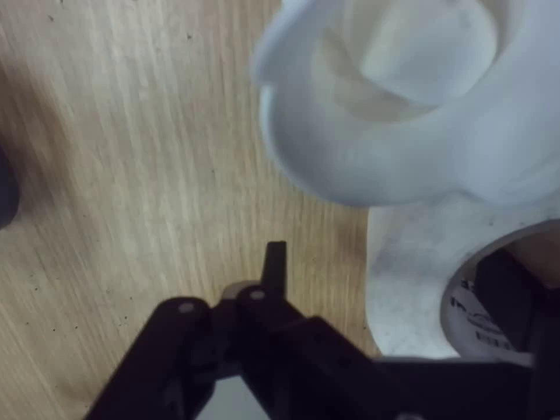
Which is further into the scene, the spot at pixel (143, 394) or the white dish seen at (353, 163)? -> The white dish seen at (353, 163) is farther.
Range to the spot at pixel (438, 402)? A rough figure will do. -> The camera is 82 millimetres from the spot at pixel (438, 402).
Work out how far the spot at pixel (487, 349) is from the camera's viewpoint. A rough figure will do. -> Close to 167 millimetres.
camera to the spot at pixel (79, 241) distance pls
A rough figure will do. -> 246 millimetres from the camera.
